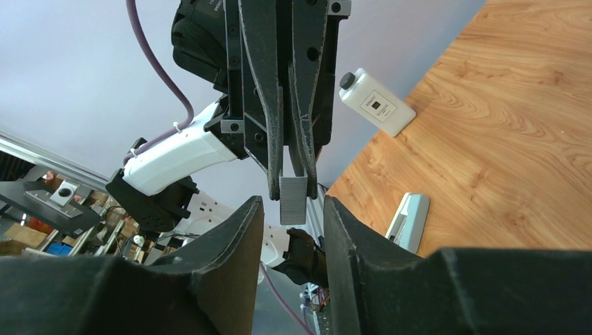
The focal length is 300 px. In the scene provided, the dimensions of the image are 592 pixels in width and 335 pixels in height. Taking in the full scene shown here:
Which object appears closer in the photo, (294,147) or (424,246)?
(294,147)

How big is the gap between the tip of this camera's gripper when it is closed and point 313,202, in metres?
0.713

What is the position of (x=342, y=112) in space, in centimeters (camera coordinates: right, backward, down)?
(12.9, -78.4, -13.9)

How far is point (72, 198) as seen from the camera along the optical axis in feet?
2.496

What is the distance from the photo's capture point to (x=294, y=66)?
0.526 ft

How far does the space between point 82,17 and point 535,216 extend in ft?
2.841

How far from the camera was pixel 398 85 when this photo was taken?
76.7cm

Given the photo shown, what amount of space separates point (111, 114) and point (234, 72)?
65.9 centimetres

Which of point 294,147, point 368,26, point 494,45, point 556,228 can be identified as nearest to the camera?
point 294,147

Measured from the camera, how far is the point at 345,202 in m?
0.730

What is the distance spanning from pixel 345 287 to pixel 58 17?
0.805 meters

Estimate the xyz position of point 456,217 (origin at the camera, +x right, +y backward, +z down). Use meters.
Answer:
(0.254, -0.463, 0.080)

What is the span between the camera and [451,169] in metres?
0.515

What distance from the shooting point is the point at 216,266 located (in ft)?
0.206

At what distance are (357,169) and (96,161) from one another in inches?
26.58

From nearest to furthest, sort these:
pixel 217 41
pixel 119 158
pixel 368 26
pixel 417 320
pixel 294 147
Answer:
pixel 417 320 < pixel 294 147 < pixel 217 41 < pixel 368 26 < pixel 119 158

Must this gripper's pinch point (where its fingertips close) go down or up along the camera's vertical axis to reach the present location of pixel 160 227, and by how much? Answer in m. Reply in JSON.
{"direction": "down", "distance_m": 0.078}

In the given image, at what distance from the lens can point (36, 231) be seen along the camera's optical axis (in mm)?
3255

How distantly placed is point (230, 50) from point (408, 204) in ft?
1.427

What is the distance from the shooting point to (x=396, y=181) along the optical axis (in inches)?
24.31

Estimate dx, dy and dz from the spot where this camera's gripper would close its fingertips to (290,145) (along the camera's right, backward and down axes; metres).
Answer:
(0.005, -0.003, -0.028)

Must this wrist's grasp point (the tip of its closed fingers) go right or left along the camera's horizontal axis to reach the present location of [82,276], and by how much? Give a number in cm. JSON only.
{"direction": "left", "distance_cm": 1.7}

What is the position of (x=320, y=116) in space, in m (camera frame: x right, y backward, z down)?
(0.019, -0.201, -0.033)

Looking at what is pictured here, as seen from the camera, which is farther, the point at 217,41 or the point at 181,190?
the point at 181,190

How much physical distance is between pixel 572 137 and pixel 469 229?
0.172 meters

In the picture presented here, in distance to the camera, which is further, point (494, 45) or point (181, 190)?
point (494, 45)

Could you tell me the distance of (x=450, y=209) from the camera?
1.569 ft
